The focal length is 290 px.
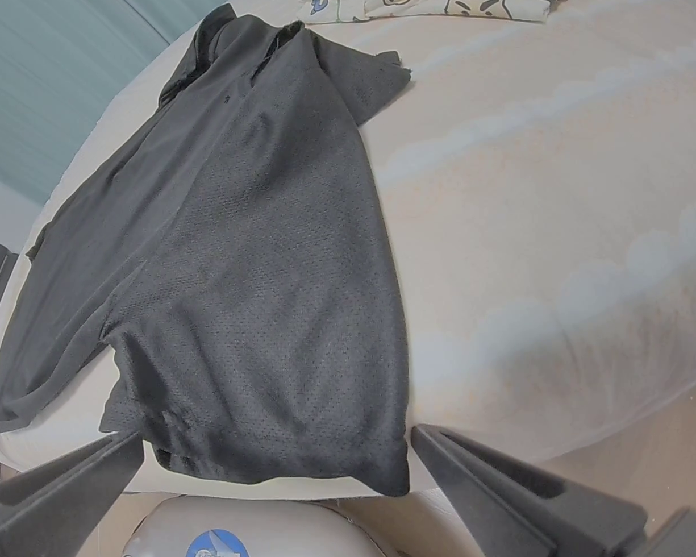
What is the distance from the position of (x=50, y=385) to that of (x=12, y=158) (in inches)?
93.63

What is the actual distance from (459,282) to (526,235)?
2.8 centimetres

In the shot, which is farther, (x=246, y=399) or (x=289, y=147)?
(x=289, y=147)

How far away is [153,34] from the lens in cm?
100.1

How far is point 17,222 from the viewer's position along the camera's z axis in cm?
124.1

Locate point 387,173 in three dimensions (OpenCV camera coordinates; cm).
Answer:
(1.8, -4.5, 12.7)

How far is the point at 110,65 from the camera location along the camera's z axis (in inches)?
39.98

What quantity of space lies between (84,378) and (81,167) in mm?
677

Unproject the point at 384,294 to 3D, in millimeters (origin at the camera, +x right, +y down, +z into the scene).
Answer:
(12, 5, 101)

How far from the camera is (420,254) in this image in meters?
0.10

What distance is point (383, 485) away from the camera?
3.17 inches

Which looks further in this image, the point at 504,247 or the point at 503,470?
the point at 504,247

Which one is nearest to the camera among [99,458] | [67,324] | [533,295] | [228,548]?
[99,458]

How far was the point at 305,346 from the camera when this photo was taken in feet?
0.33

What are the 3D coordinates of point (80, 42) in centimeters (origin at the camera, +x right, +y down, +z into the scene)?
(-125.6, -126.6, 83.9)

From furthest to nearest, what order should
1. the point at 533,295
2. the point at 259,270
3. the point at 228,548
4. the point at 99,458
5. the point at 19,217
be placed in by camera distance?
the point at 19,217
the point at 228,548
the point at 259,270
the point at 533,295
the point at 99,458

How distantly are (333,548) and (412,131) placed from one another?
32.9 cm

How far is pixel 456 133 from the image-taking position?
124mm

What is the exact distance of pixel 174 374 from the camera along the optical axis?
10.3 cm

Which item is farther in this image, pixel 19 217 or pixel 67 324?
pixel 19 217

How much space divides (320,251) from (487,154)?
7.8cm

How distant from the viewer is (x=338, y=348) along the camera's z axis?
97mm

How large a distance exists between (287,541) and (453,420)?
0.26 meters
